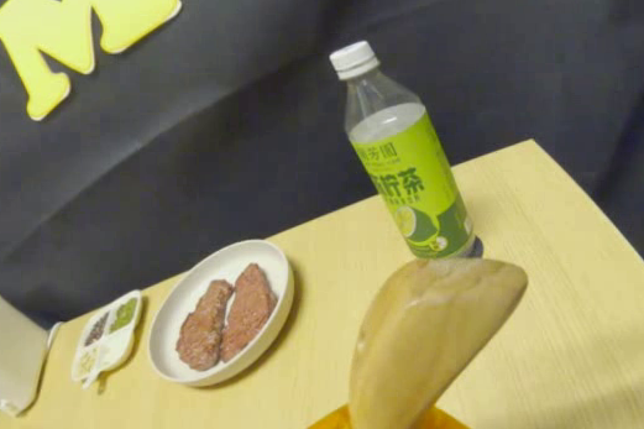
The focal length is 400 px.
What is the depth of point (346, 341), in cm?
32.6
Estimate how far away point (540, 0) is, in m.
0.433
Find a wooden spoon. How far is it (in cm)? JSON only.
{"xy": [422, 352], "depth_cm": 8.6}
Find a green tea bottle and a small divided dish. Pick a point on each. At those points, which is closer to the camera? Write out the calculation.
Green tea bottle: at (404, 167), depth: about 26.9 cm
Small divided dish: at (106, 340), depth: about 48.6 cm
Compare the depths: 26.9 < 48.6
Closer to the camera: green tea bottle
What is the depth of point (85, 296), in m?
0.701
